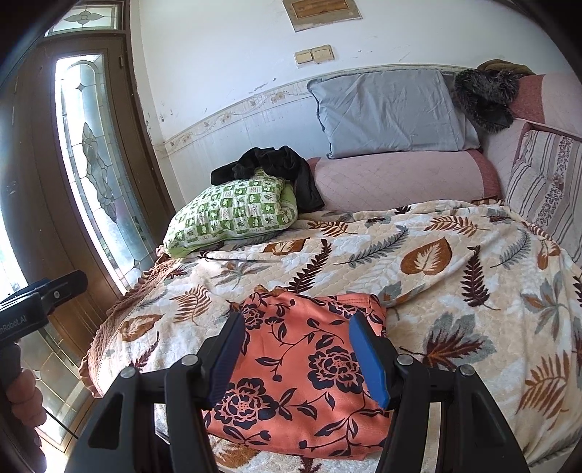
Prompt: Identify the one closer to the camera: point (283, 254) or point (296, 362).
Response: point (296, 362)

Prompt: Answer this for the image: point (411, 163) closer to the camera than point (266, 314)?
Response: no

Prompt: What's the depth to point (344, 413) in mm?
Response: 187 millimeters

Prompt: farther from camera: point (421, 173) or point (114, 249)?
Response: point (114, 249)

